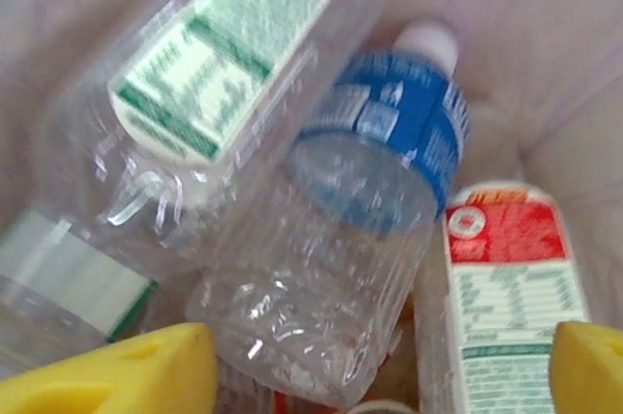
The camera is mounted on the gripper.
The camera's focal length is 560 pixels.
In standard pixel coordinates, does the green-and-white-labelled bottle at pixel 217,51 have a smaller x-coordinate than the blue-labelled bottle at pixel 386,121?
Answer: Yes
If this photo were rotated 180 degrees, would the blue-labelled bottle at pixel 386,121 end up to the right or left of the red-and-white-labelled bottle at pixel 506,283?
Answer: Right
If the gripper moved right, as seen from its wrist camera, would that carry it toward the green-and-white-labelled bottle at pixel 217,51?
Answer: No
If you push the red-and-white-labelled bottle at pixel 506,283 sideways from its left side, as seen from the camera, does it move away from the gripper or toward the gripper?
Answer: Away from the gripper
